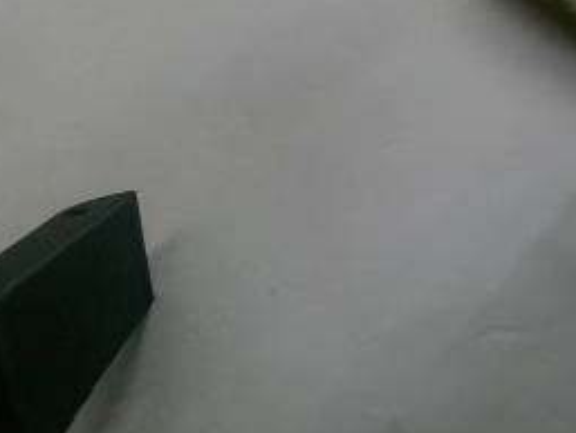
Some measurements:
depth order the surface at (x=285, y=162) vs the surface at (x=270, y=400) - farther:
the surface at (x=285, y=162)
camera depth of the surface at (x=574, y=104):
111 mm
true distance the surface at (x=106, y=328) to the surface at (x=574, y=104):
112 mm
the surface at (x=238, y=117) depth (from camera):
118 mm
